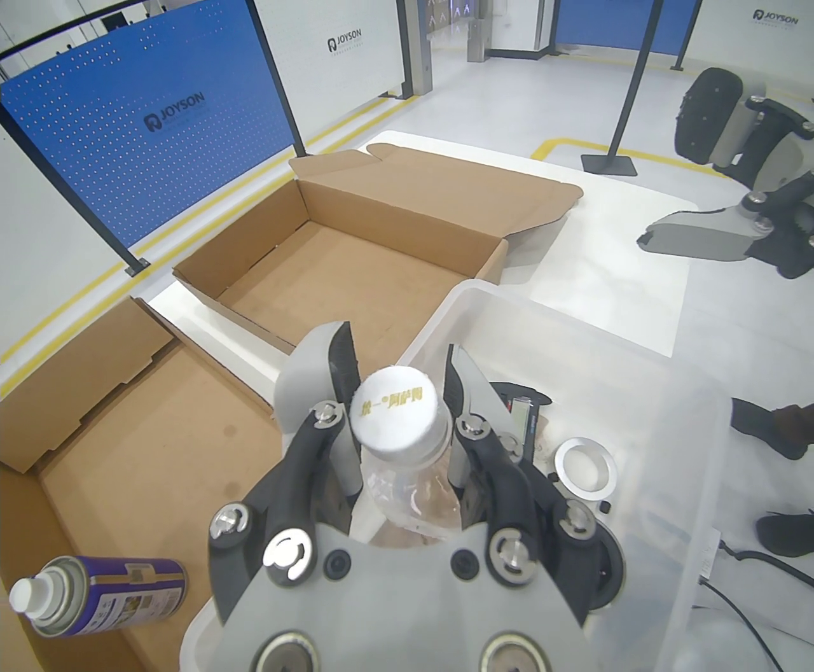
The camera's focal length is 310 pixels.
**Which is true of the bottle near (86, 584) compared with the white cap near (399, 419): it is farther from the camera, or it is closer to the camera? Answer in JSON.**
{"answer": "farther"}

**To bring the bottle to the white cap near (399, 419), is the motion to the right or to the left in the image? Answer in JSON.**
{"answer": "right"}

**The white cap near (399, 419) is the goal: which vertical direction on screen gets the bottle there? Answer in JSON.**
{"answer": "up"}

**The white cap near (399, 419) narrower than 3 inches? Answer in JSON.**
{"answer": true}

